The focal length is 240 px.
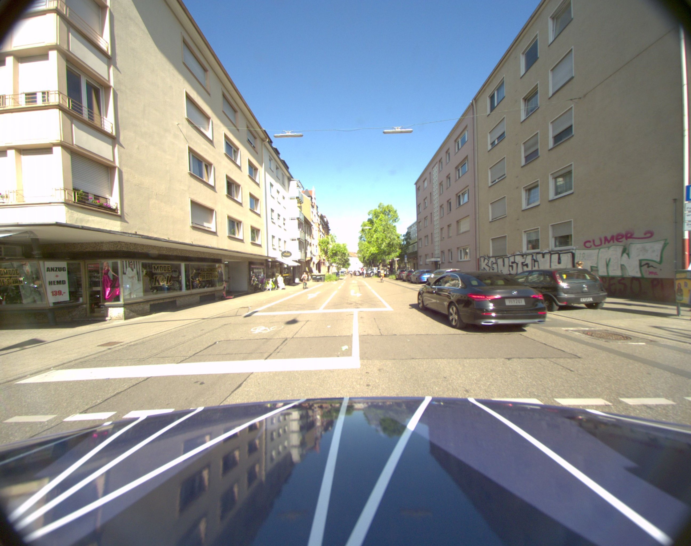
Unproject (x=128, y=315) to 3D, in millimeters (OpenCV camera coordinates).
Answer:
(-8049, 1468, 8947)

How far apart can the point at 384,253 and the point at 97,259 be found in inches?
1825

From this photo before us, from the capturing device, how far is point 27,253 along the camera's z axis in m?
8.47

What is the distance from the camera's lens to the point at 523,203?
15.3m

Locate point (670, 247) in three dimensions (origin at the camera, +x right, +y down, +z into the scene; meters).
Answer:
(11.01, -0.97, 8.25)

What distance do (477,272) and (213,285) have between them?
817 inches

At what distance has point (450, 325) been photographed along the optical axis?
6.97 metres

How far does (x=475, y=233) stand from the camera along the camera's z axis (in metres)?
21.2

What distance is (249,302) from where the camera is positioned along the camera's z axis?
14557mm

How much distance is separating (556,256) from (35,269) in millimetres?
21677

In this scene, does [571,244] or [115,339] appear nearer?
[115,339]

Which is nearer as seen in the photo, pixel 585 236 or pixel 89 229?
pixel 89 229

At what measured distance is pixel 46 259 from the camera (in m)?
8.71

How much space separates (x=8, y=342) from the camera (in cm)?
675

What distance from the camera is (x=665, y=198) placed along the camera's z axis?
8.34m

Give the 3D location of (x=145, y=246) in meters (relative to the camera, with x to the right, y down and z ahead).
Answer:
(-7.78, -1.13, 9.36)

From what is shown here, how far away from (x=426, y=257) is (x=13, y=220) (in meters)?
36.8

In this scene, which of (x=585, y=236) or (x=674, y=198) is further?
(x=585, y=236)

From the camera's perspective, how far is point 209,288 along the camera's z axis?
1433cm

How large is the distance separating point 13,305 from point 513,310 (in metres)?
16.6

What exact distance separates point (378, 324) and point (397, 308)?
3.24m

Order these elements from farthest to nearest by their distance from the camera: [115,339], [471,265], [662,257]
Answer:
[471,265], [662,257], [115,339]

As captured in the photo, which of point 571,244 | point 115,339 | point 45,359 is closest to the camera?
point 45,359
